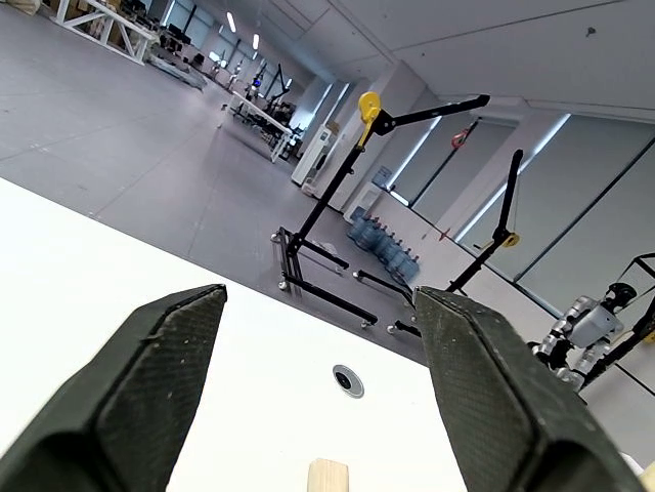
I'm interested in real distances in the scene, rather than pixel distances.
Straight-line distance, the point at 299,447 to the point at 267,377: 0.086m.
The point at 121,242 appears at a camera distance of 0.413m.
The depth of the point at 411,417 is 0.487m.
Between the point at 232,462 and the point at 441,468, the one lying at greater depth is the point at 441,468.
